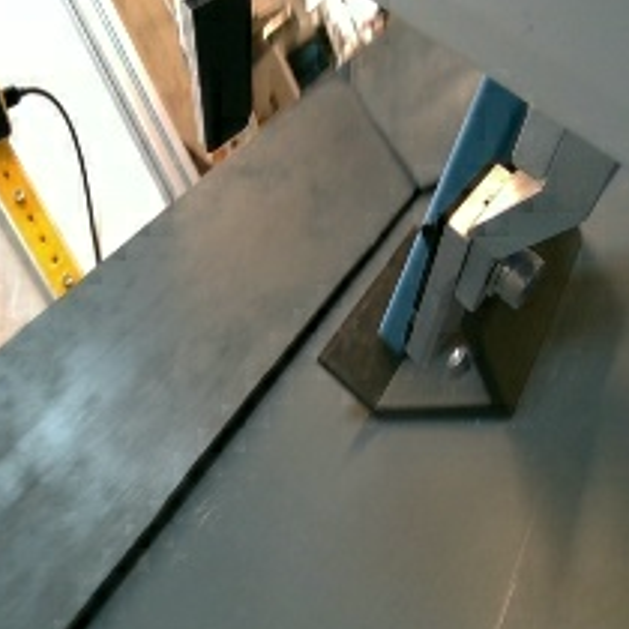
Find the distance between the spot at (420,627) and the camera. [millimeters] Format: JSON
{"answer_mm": 163}
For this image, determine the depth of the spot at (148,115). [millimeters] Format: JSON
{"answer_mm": 569}
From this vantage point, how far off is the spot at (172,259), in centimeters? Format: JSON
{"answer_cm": 46.4}
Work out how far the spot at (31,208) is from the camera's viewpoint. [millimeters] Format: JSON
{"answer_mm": 474}
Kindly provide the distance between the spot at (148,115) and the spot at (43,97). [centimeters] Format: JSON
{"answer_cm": 11.8}
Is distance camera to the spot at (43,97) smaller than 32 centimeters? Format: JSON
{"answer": false}
